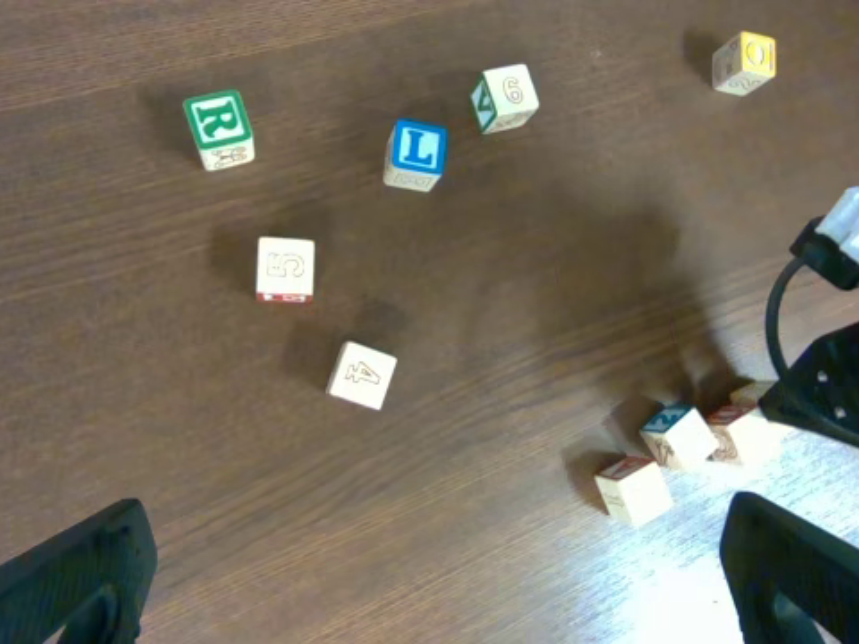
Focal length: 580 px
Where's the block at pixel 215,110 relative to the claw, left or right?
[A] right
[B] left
[B]
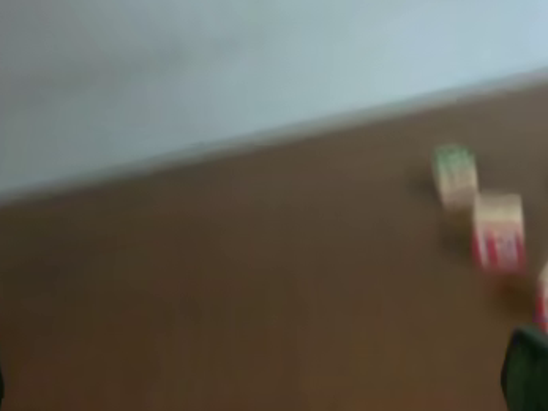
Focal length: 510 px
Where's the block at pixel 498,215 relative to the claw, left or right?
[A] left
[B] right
[B]
